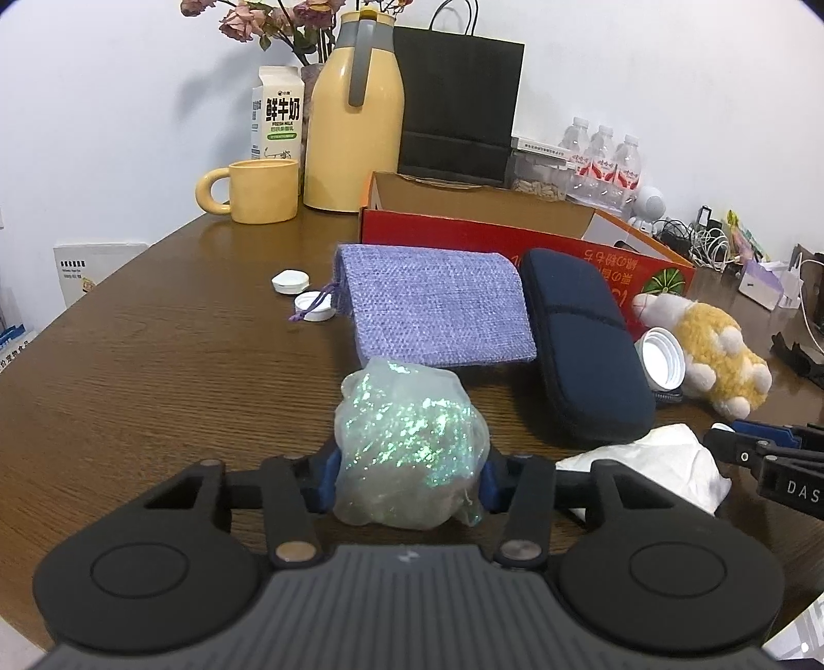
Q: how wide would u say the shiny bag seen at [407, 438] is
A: The shiny bag seen at [407, 438] measures 5 cm across.
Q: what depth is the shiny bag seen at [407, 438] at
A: From where the picture was taken, the shiny bag seen at [407, 438] is about 12 cm away.
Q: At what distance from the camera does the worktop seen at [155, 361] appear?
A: The distance between the lens and the worktop seen at [155, 361] is 20 cm.
